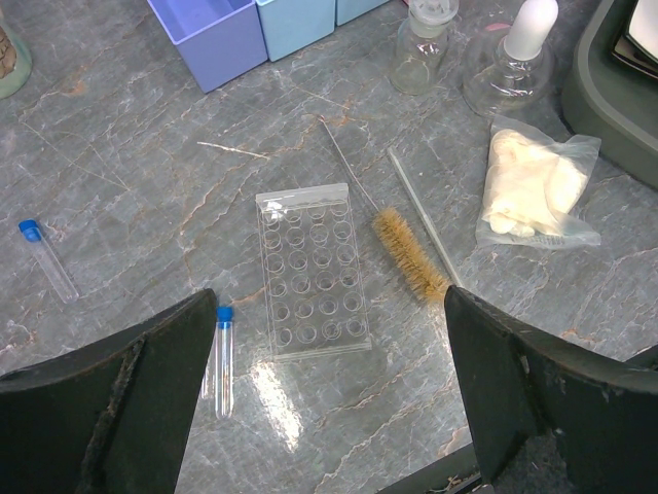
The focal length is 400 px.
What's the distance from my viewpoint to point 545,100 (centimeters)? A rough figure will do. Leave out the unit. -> 38
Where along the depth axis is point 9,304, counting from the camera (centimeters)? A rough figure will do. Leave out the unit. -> 34
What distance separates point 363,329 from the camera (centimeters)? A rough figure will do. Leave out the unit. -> 33
